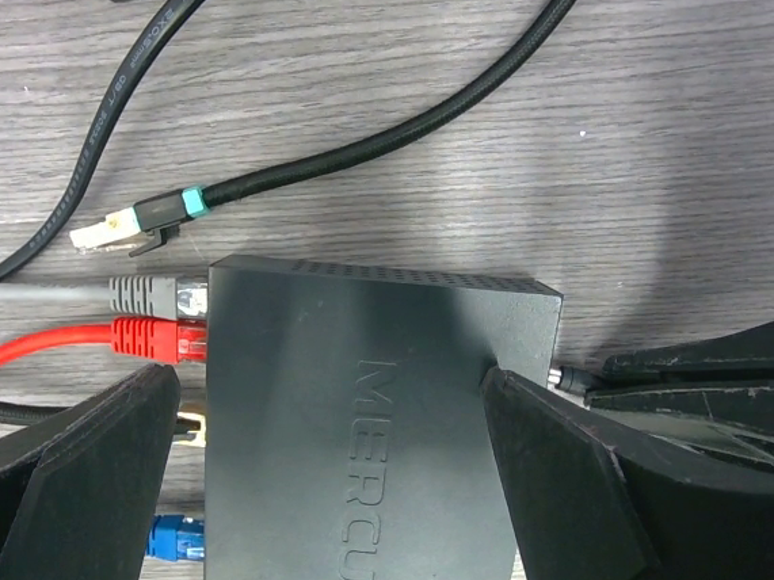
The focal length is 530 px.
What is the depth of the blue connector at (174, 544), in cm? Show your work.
True size ≈ 1.5 cm
Edge pixels: (174, 515), (174, 561)
Apparent size = 561 − 515 = 46 px
Distance = focal length × true size ÷ apparent size = 530 × 1.5 ÷ 46 = 17.3 cm
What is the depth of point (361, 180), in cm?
16.4
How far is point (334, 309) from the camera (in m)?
0.148
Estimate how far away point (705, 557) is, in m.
0.062
